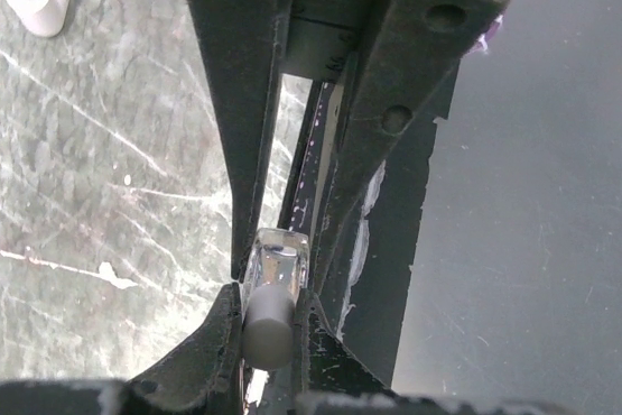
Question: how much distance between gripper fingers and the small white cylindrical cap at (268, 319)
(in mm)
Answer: Distance is 36 mm.

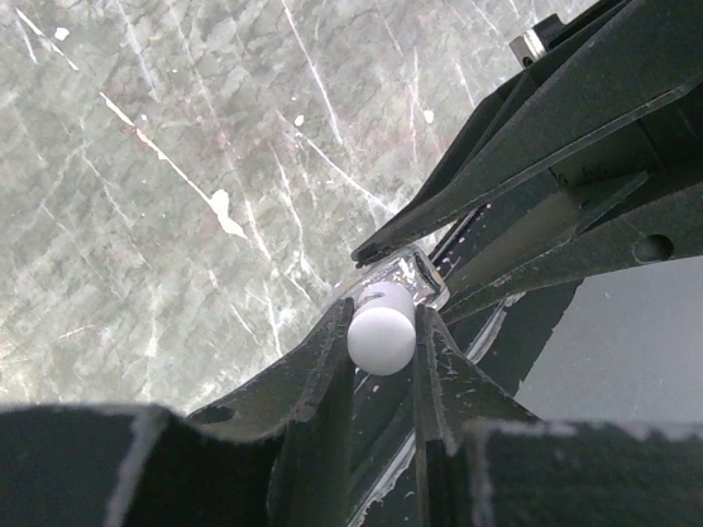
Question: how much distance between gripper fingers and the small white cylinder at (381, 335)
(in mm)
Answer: Distance is 32 mm.

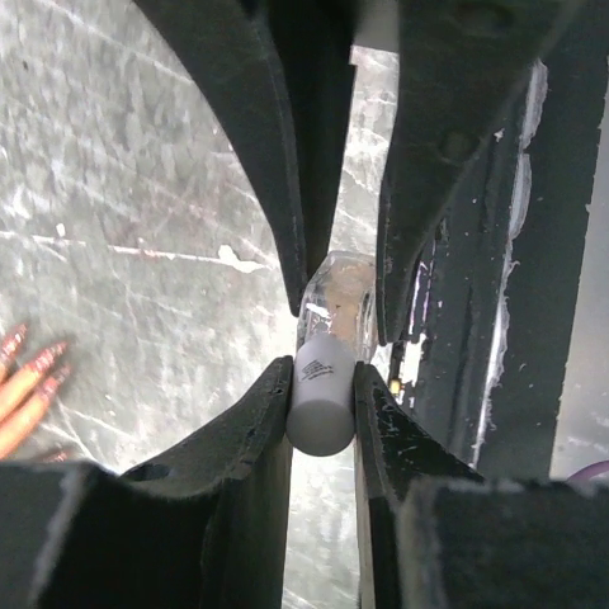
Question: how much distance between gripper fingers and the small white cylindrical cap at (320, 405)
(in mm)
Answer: Distance is 31 mm.

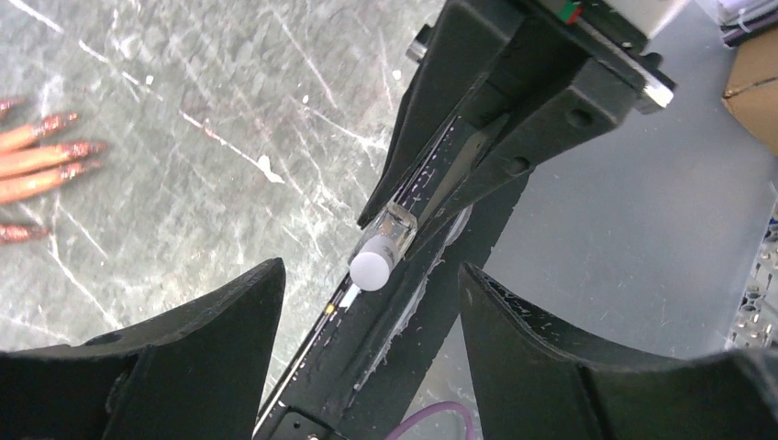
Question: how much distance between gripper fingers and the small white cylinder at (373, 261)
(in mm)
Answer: Distance is 3 mm.

